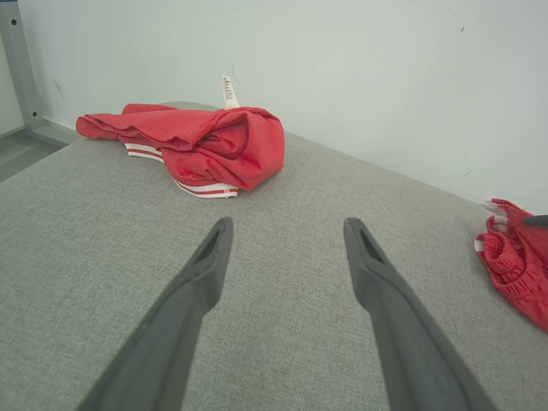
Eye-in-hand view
Input: what is distance of the surface at (x=217, y=152) to the camera
[meters] Format: JSON
Output: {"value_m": 0.266}
Input: Give the depth of the surface at (x=317, y=104) relative to the camera. [meters] Format: JSON
Output: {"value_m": 0.584}
Input: The surface at (x=249, y=290): more than 0.3 m from the lens or not? Format: JSON
Output: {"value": false}
Input: Is the gap between the camera and the surface at (x=120, y=203) smaller than 0.42 m? Format: JSON
Output: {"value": true}
